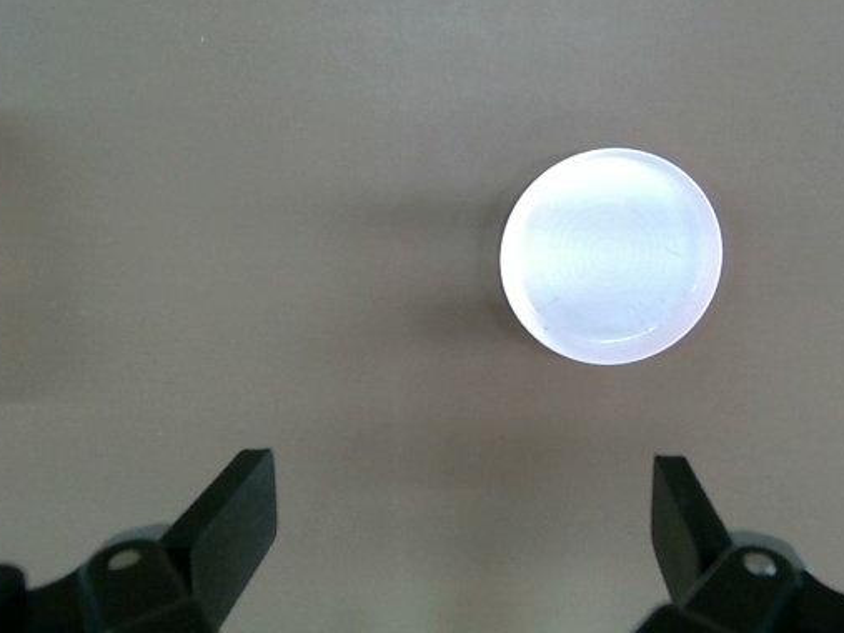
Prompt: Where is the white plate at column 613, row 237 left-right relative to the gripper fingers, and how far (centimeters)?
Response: Roughly 10.1 cm right for the white plate at column 613, row 237.

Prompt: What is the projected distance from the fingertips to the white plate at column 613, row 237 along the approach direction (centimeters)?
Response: It's 38.8 cm.

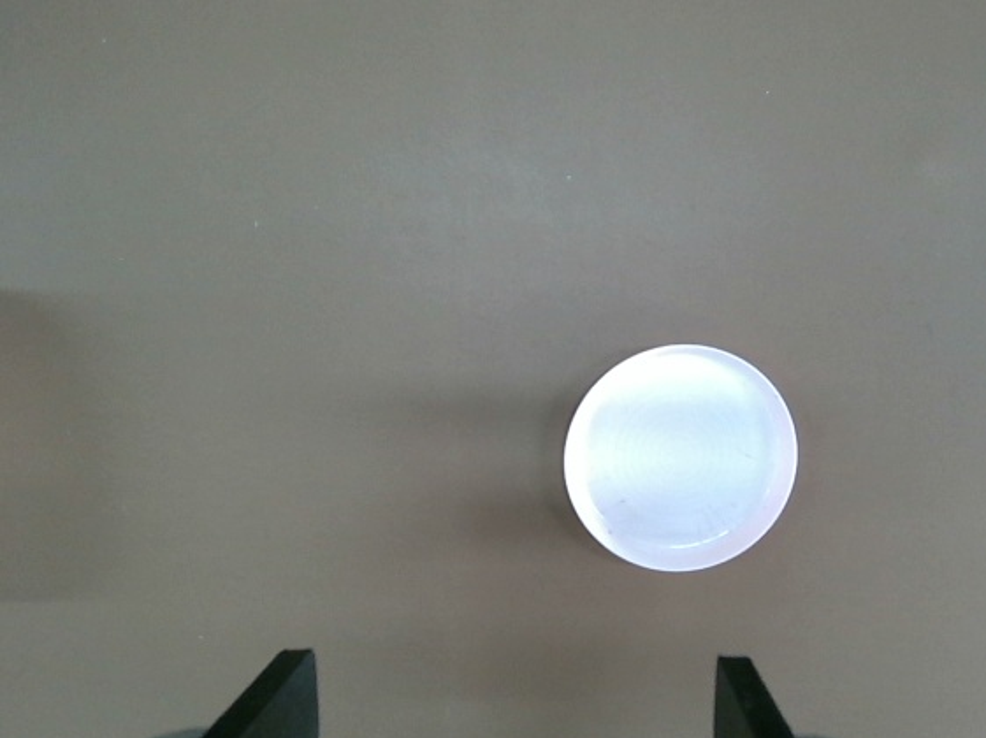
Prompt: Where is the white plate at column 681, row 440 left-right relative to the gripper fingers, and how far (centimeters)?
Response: Roughly 10.7 cm right for the white plate at column 681, row 440.

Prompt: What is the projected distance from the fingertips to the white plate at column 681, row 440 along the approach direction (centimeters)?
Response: It's 39.0 cm.

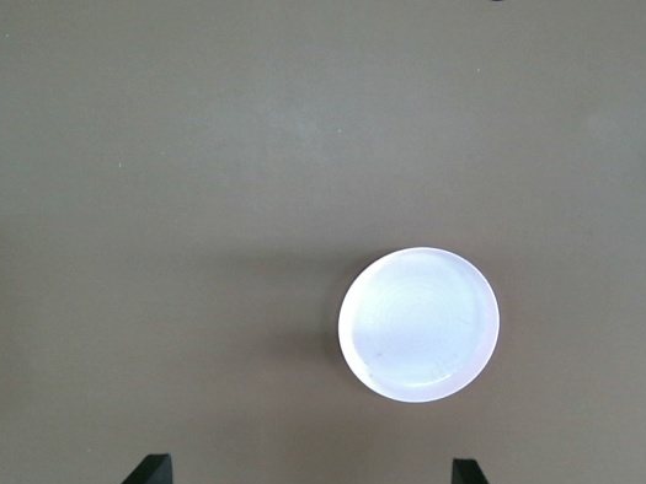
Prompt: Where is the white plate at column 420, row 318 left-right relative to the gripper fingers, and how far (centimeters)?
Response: Roughly 10.0 cm right for the white plate at column 420, row 318.

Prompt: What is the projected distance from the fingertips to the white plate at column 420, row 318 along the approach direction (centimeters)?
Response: It's 39.7 cm.

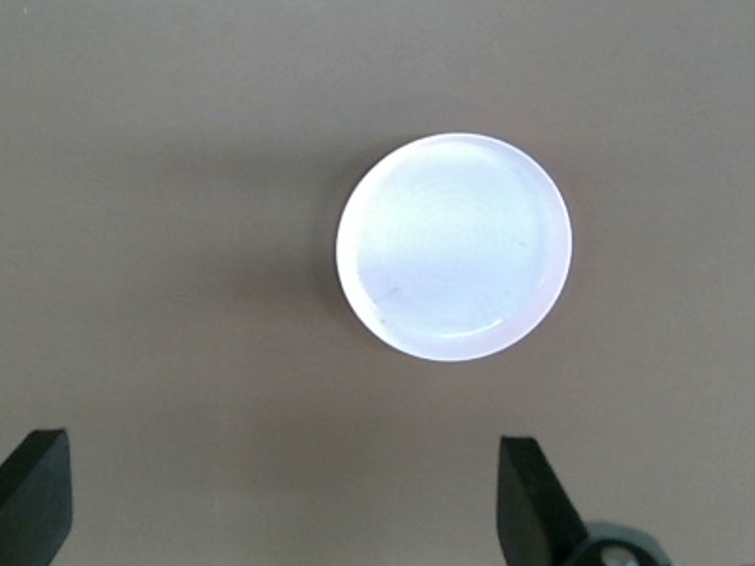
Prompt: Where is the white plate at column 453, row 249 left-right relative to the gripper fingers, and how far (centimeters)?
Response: Roughly 10.7 cm right for the white plate at column 453, row 249.

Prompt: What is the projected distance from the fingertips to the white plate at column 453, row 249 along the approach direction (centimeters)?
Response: It's 42.3 cm.

